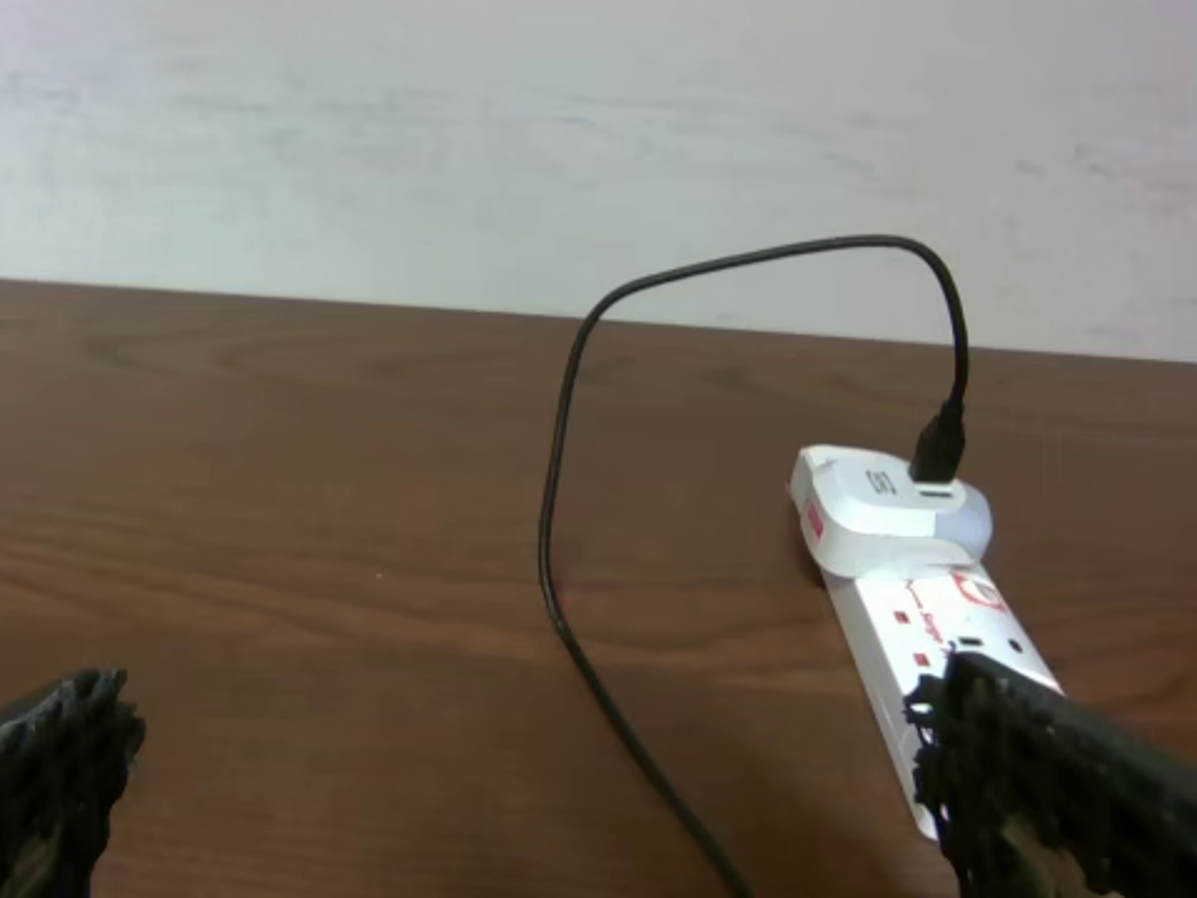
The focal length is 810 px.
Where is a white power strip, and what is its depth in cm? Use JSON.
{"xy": [896, 532], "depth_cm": 31.9}
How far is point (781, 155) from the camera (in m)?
0.55
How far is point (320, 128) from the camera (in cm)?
56.3
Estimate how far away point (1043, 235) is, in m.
0.56
